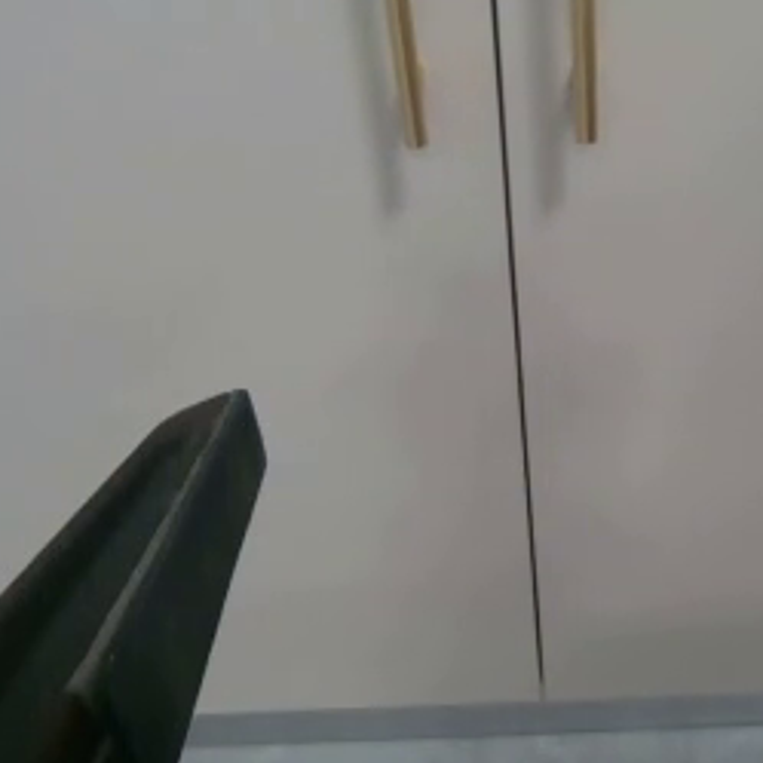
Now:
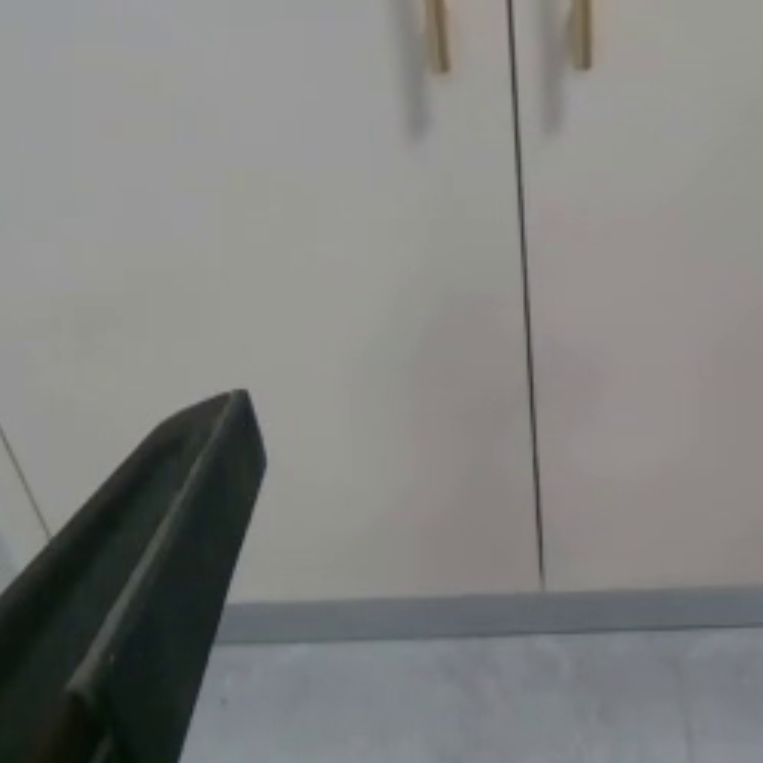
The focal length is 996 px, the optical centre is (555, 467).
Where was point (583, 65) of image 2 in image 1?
[587, 139]
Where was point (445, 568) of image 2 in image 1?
[433, 677]
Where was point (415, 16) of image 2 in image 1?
[385, 78]
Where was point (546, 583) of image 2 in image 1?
[546, 692]
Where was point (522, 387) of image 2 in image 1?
[518, 488]
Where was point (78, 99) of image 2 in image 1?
out of view
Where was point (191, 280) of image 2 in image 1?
[131, 376]
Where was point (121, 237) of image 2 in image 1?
[47, 330]
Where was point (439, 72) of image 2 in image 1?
[415, 146]
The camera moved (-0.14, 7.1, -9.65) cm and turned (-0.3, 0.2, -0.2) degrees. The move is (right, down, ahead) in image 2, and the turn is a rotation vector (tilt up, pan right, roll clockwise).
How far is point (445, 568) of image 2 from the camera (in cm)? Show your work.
Match in image 1: (433, 677)
Lens distortion: small
Corrected for the turn = (433, 677) rotated by (0.3, -0.2, 0.2) degrees = (429, 671)
Parallax in y = 671 - 568 = 103 px
Pixels from centre = 671 - 467 = 204 px
Depth = (focal length * move down - pixels from centre * move ahead) / parallax = (996 * 7.1 - 204 * (-9.65)) / 103 = (7071.6 - (-1968.6)) / 103 = 9040.2 / 103 = 87.8 cm
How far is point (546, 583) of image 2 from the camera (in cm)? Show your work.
Match in image 1: (546, 692)
Lens distortion: small
Corrected for the turn = (546, 692) rotated by (0.3, -0.2, 0.2) degrees = (542, 686)
Parallax in y = 686 - 583 = 103 px
Pixels from centre = 686 - 467 = 219 px
Depth = (focal length * move down - pixels from centre * move ahead) / parallax = (996 * 7.1 - 219 * (-9.65)) / 103 = (7071.6 - (-2113.35)) / 103 = 9184.95 / 103 = 89.2 cm
